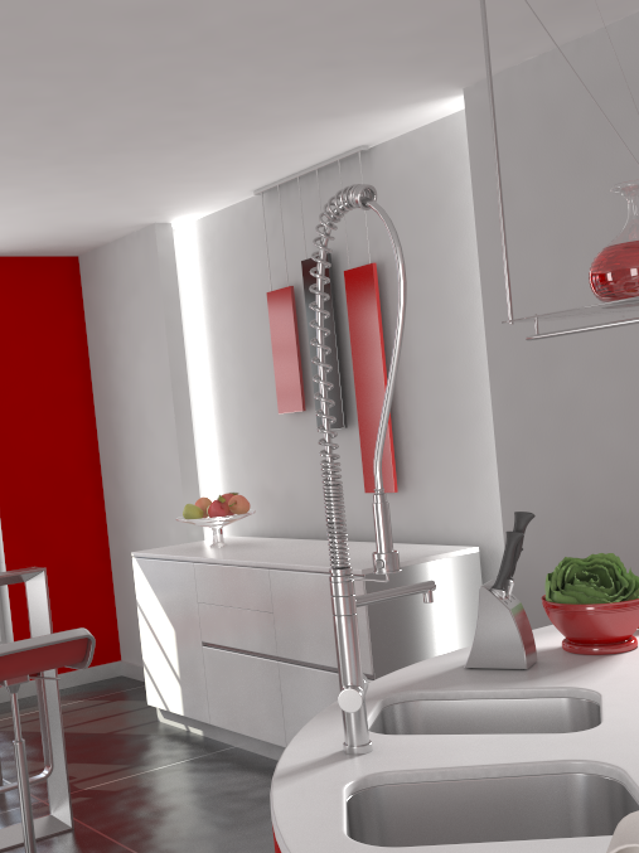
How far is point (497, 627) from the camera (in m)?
2.347
